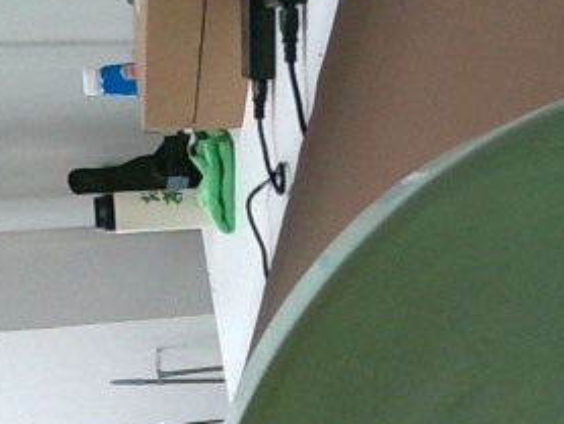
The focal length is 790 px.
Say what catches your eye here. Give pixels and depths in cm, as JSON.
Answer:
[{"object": "green plate", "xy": [548, 404], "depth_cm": 16.7}]

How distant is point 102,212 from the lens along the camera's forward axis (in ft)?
3.891

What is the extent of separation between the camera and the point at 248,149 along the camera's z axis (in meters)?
0.988

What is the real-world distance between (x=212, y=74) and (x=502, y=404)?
813 millimetres

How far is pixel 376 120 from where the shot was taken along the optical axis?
0.553m

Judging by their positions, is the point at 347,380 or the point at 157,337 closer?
the point at 347,380

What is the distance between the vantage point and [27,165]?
235.6 centimetres

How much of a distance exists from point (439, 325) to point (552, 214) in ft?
0.095

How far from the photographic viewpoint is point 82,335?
229.4 centimetres

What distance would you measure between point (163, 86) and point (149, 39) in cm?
6.3

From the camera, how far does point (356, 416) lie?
0.151 m

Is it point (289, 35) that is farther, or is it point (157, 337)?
point (157, 337)

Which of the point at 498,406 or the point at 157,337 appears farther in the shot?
the point at 157,337

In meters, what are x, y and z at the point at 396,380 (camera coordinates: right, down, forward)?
(0.022, 0.033, 0.151)

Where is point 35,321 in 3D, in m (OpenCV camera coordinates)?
(-0.719, 0.320, 2.244)

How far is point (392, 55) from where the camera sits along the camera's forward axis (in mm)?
520

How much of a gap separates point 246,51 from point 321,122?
0.220m

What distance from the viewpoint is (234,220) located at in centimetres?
110.5
